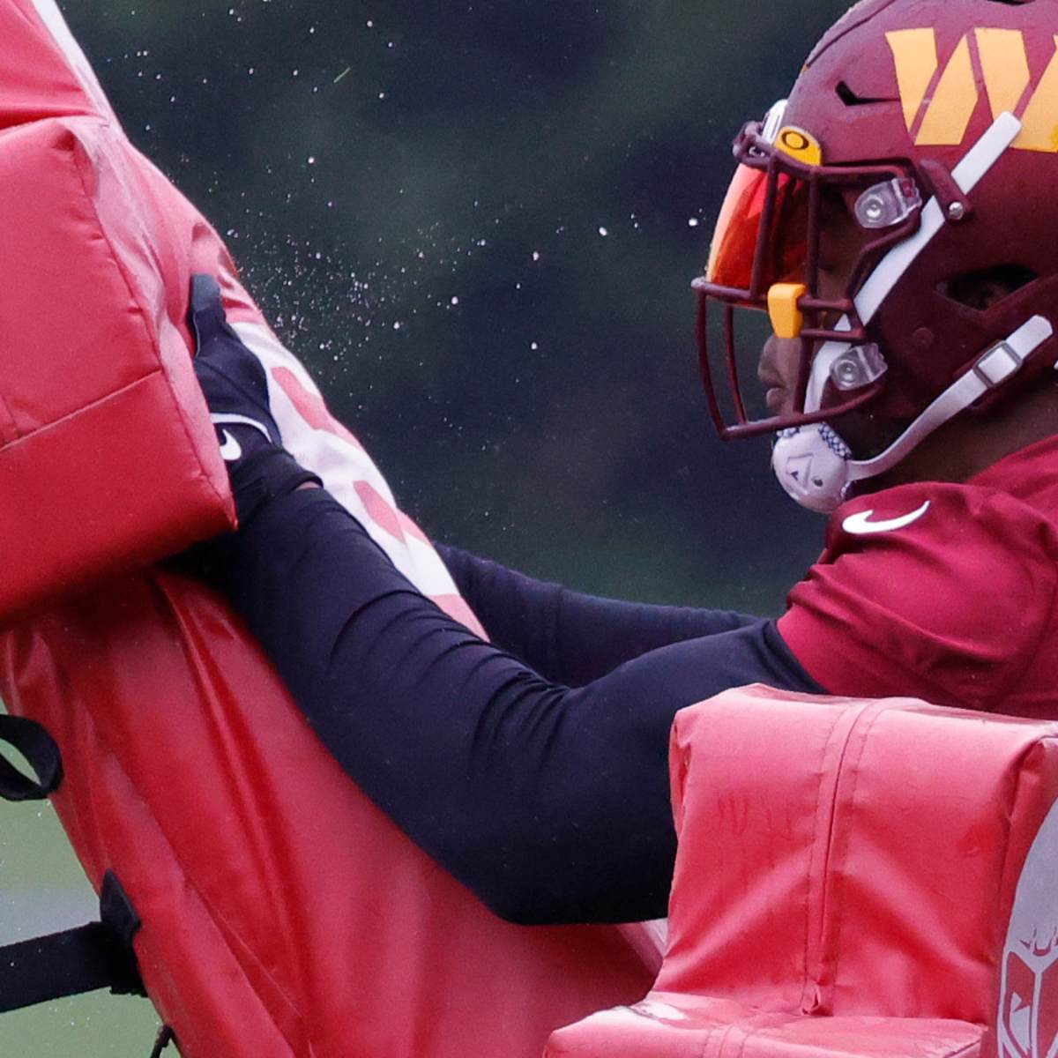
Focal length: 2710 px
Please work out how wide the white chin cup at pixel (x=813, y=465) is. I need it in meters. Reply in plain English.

Around 0.06 m, I'd say.

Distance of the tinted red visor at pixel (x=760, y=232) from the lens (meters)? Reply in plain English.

1.81 m, roughly.

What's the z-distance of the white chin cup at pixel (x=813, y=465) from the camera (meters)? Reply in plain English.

Maybe 1.84 m.

